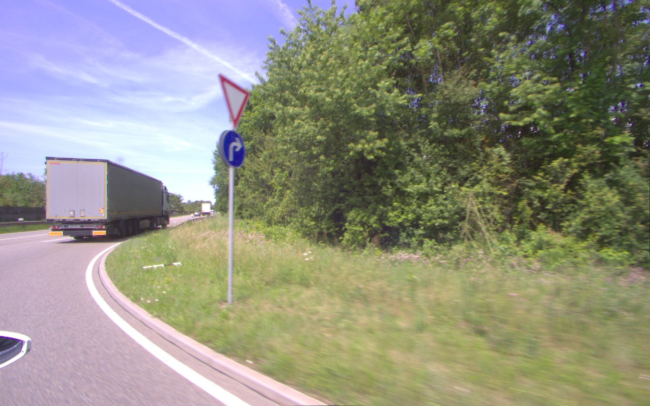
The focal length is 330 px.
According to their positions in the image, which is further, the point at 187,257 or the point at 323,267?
the point at 187,257

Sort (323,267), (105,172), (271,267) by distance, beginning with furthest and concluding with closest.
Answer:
(105,172), (323,267), (271,267)

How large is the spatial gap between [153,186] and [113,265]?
18827 millimetres

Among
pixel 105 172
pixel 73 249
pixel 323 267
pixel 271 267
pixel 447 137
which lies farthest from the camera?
pixel 105 172

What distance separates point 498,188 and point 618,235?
3.00 metres

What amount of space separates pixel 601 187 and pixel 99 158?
64.8 ft

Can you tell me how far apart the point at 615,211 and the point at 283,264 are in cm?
819

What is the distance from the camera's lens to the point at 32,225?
95.4 ft

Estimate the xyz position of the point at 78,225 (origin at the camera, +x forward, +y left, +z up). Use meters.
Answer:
(16.00, 11.92, -0.74)

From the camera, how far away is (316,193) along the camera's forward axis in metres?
14.2

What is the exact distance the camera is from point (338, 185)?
12.6 meters

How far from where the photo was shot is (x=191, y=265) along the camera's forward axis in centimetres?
925

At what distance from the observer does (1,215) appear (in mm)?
26987

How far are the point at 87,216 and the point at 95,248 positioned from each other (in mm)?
3015

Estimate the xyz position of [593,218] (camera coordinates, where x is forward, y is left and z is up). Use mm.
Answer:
(8363, -6755, -227)

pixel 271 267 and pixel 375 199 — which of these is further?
pixel 375 199

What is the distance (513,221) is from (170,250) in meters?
11.8

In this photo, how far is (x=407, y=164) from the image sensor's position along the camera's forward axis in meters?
12.7

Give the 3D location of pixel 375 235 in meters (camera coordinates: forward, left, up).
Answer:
(12.22, -1.83, -0.94)

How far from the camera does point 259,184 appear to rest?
78.9ft

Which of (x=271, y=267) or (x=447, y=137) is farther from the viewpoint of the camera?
(x=447, y=137)

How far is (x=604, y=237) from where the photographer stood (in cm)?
826

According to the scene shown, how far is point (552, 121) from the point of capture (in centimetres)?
935
